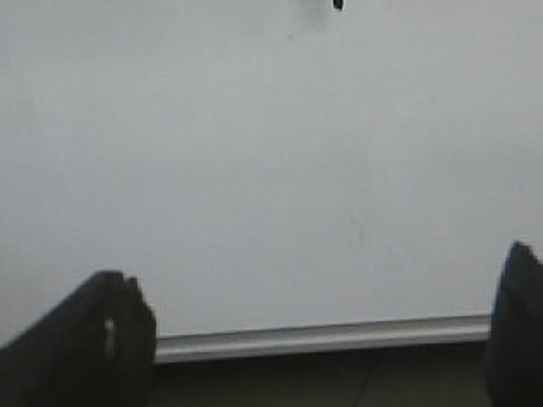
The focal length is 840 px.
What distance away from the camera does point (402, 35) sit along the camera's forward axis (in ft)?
1.26

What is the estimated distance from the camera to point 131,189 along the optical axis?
43.1 centimetres

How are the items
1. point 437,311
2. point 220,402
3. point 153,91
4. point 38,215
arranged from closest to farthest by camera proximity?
point 153,91 < point 38,215 < point 437,311 < point 220,402

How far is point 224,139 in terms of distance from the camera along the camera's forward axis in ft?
1.36

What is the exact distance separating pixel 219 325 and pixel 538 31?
232mm

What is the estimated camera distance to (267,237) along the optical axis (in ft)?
1.46

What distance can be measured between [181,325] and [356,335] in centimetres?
9.8

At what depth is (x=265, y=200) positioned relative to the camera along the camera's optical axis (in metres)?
0.43

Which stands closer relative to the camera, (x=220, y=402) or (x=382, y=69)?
(x=382, y=69)

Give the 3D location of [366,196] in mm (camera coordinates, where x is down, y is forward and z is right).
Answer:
(-3, 431, 49)

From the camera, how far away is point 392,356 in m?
0.52

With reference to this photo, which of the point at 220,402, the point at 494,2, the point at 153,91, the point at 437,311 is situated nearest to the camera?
the point at 494,2

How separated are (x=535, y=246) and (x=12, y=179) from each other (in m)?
0.27

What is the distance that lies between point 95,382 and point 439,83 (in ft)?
1.05

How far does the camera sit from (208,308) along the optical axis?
471mm

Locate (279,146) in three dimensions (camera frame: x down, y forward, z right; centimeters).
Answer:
(-2.8, 41.7, 0.4)

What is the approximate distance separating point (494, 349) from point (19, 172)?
0.35 metres

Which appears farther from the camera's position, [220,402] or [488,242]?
[220,402]

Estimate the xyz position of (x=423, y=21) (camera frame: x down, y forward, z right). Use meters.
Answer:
(-0.084, 0.381, 0.070)

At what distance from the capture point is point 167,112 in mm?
408

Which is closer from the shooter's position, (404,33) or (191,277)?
(404,33)

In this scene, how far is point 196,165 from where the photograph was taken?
0.42 m

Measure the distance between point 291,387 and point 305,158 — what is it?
0.549 feet
